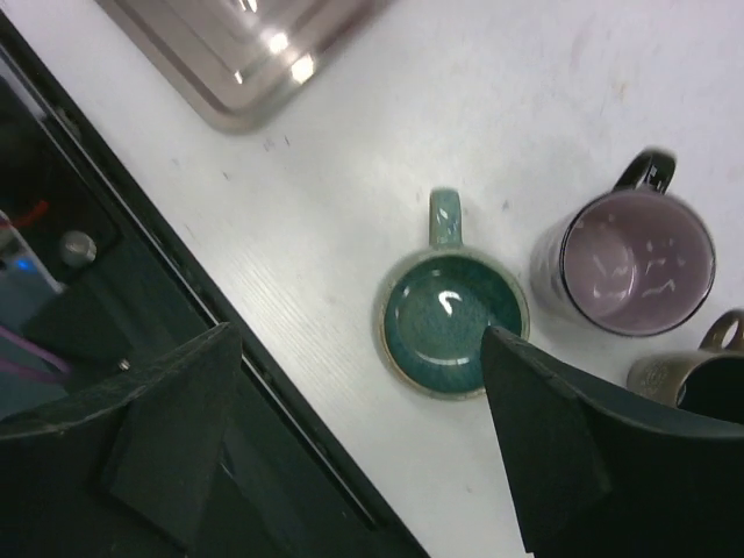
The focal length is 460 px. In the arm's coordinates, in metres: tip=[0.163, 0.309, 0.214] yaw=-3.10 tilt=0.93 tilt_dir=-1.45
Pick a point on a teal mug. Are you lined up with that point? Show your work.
Teal mug: pixel (448, 291)
Where the gripper would land, going straight down: (392, 316)
Gap right in the picture ≈ 0.042 m
Gap up in the picture ≈ 0.020 m
Picture right, in the arm's axes = (cos(yaw), sin(yaw)) = (cos(-3.10), sin(-3.10)) = (-0.999, -0.042)
Picture up, in the arm's axes = (-sin(yaw), cos(yaw)) = (0.042, -0.999)
Move = gap right × picture right + gap up × picture up = 0.042 × (-0.999, -0.042) + 0.020 × (0.042, -0.999) = (-0.041, -0.022) m
New position = tip + move = (0.163, 0.309) + (-0.041, -0.022) = (0.122, 0.287) m
Distance to move = √((-0.041)² + (-0.022)²) = 0.047 m
Lined up (within 0.02 m)? 0.047 ≥ 0.02, so no
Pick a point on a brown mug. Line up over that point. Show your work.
Brown mug: pixel (699, 380)
Where the gripper would land, going straight down: (392, 316)
Gap right in the picture ≈ 0.185 m
Gap up in the picture ≈ -0.035 m
Picture right, in the arm's axes = (cos(yaw), sin(yaw)) = (cos(-3.10), sin(-3.10)) = (-0.999, -0.042)
Picture up, in the arm's axes = (-sin(yaw), cos(yaw)) = (0.042, -0.999)
Move = gap right × picture right + gap up × picture up = 0.185 × (-0.999, -0.042) + (-0.035) × (0.042, -0.999) = (-0.186, 0.027) m
New position = tip + move = (0.163, 0.309) + (-0.186, 0.027) = (-0.023, 0.336) m
Distance to move = √((-0.186)² + 0.027²) = 0.188 m
Lined up before the move (within 0.02 m)? 0.188 ≥ 0.02, so no
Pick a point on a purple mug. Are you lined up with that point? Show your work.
Purple mug: pixel (626, 266)
Where the gripper would land, going straight down: (392, 316)
Gap right in the picture ≈ 0.177 m
Gap up in the picture ≈ 0.039 m
Picture right, in the arm's axes = (cos(yaw), sin(yaw)) = (cos(-3.10), sin(-3.10)) = (-0.999, -0.042)
Picture up, in the arm's axes = (-sin(yaw), cos(yaw)) = (0.042, -0.999)
Move = gap right × picture right + gap up × picture up = 0.177 × (-0.999, -0.042) + 0.039 × (0.042, -0.999) = (-0.175, -0.046) m
New position = tip + move = (0.163, 0.309) + (-0.175, -0.046) = (-0.012, 0.263) m
Distance to move = √((-0.175)² + (-0.046)²) = 0.181 m
Lined up (within 0.02 m)? 0.181 ≥ 0.02, so no
